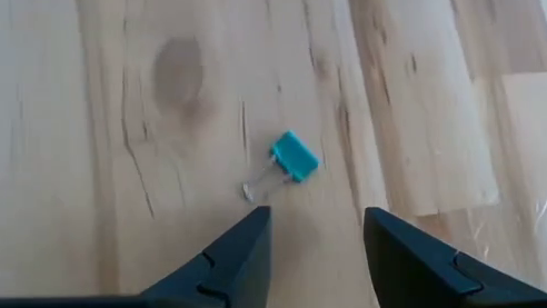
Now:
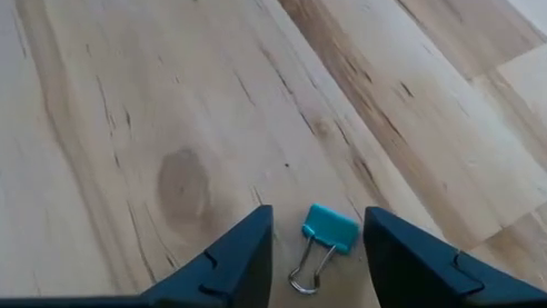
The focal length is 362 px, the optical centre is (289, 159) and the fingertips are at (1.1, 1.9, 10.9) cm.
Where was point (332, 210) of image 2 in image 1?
[303, 143]
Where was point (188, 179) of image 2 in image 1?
[186, 67]
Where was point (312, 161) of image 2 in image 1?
[303, 93]
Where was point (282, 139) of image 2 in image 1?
[284, 63]
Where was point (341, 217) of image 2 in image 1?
[308, 151]
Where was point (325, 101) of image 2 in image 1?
[336, 43]
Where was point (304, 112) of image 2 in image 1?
[313, 46]
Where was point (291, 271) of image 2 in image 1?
[248, 180]
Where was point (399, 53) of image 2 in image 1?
[423, 27]
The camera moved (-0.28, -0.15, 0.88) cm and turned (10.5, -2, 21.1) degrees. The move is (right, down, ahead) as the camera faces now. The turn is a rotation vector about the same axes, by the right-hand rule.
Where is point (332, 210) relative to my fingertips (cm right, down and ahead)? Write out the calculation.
Match in image 1: (303, 143)
Lens distortion: small
With the camera's turn undone = (303, 143) rotated by (-10.5, 2, -21.1) degrees = (321, 202)
Parallax in x = 321 − 332 = -11 px
Pixels from centre = 321 − 289 = 32 px
Depth = (focal length × move right − pixels from centre × move ahead) ÷ parallax = (362 × (-0.28) − 32 × 0.88) ÷ (-11) = (-101.36 − 28.16) ÷ (-11) = -129.52 ÷ (-11) = 11.8 cm
Right of the camera = (x − centre x) × depth ÷ focal length = (332 − 289) × 11.8 ÷ 362 = 1.4 cm
Down from the camera = (y − centre y) × depth ÷ focal length = (210 − 159) × 11.8 ÷ 362 = 1.7 cm
Offset = (right, down, depth) − fingertips = (1.4, 1.7, 11.8) − (1.1, 1.9, 10.9) = (0.3, -0.2, 0.9) cm
Is that point where the fingertips would close? maybe
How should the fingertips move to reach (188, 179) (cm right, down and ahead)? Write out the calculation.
Match in image 1: (186, 67)
Lens distortion: small
With the camera's turn undone = (186, 67) rotated by (-10.5, 2, -21.1) degrees = (188, 174)
Parallax in y = 174 − 179 = -5 px, too small to triangulate
Depth by eye ≈ 11.8 cm
Right of the camera = (x − centre x) × depth ÷ focal length = (188 − 289) × 11.8 ÷ 362 = -3.3 cm
Down from the camera = (y − centre y) × depth ÷ focal length = (179 − 159) × 11.8 ÷ 362 = 0.7 cm
Offset = (right, down, depth) − fingertips = (-3.3, 0.7, 11.8) − (1.1, 1.9, 10.9) = (-4.4, -1.2, 0.9) cm
Is that point where the fingertips would close? maybe
